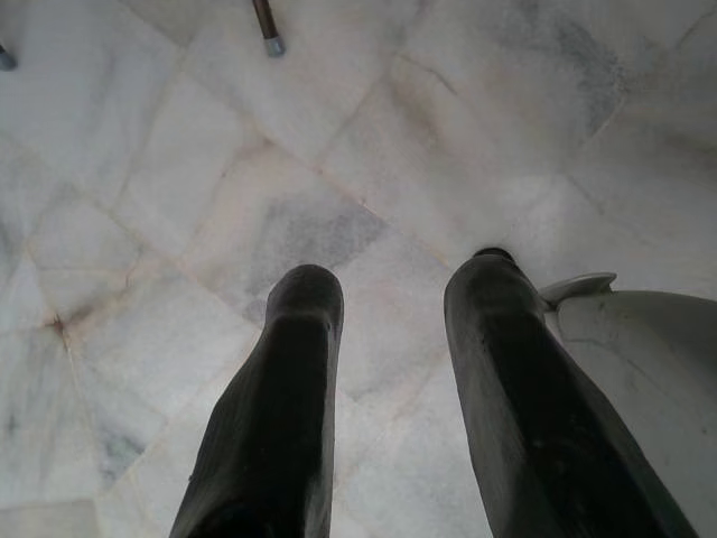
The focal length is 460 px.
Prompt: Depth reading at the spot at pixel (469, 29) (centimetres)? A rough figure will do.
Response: 56

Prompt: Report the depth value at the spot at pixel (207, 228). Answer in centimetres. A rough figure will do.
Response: 64

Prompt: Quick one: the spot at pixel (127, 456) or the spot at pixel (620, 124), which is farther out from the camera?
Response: spot at pixel (127, 456)

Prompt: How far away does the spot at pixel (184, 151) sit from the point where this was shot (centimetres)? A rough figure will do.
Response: 64

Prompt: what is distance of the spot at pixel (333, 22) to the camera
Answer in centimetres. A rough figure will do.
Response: 59

